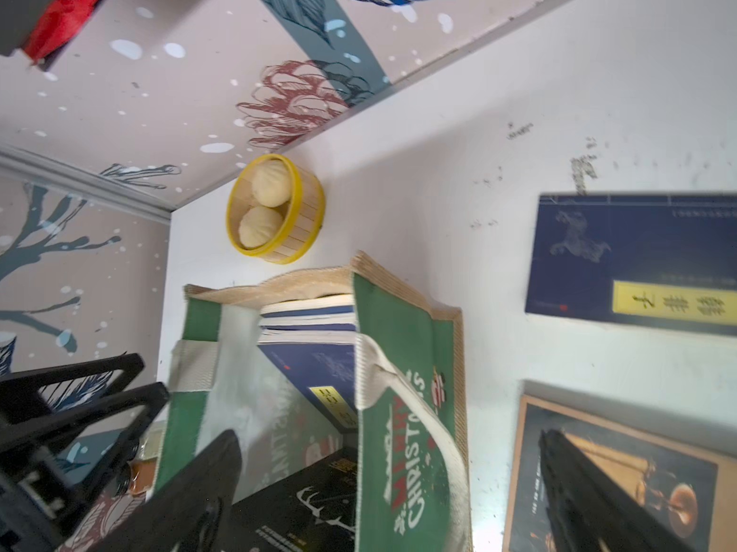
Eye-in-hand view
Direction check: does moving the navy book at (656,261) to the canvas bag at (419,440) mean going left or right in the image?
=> left
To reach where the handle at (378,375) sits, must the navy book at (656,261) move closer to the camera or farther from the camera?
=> closer
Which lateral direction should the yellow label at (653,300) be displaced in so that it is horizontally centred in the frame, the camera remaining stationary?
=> left
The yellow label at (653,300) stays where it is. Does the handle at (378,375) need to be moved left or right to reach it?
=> right
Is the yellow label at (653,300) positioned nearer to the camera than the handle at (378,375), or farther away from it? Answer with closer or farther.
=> farther
